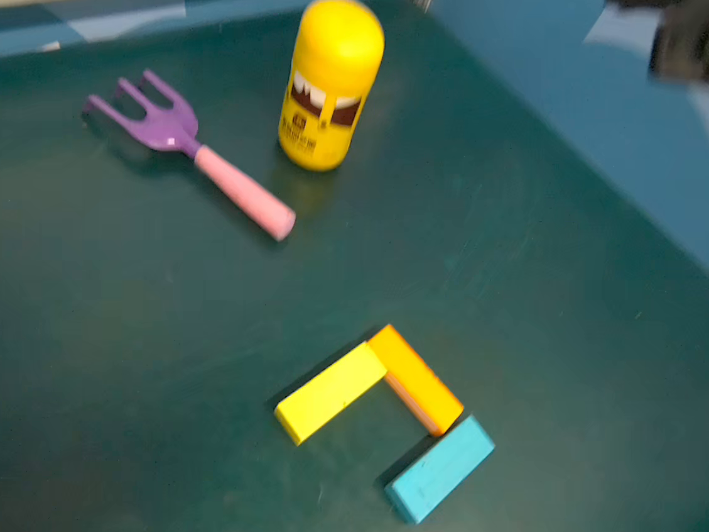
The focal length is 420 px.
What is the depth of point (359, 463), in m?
0.294
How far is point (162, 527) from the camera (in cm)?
24.9
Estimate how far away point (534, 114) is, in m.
0.554
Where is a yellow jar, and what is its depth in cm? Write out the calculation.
Pixel: (342, 41)
Endpoints: (290, 74), (368, 92)
Size in pixels = √((368 - 290)² + (92 - 74)²) = 80 px
Real size ≈ 6.4 cm
Distance from the camera = focal length × real size / size in pixels = 420 × 6.4 / 80 = 33.6 cm
